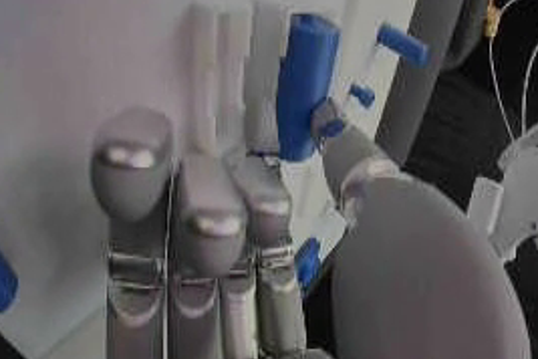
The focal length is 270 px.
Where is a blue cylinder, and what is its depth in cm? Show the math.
Location: (301, 87)
Endpoints: (279, 82), (326, 93)
Size in pixels = sqrt((326 - 279)^2 + (93 - 82)^2) = 48 px
True size ≈ 2.2 cm
Depth = focal length * true size / size in pixels = 270 * 2.2 / 48 = 12.4 cm
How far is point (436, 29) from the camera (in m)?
0.407
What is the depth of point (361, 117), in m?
0.272
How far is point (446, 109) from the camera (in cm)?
181.7
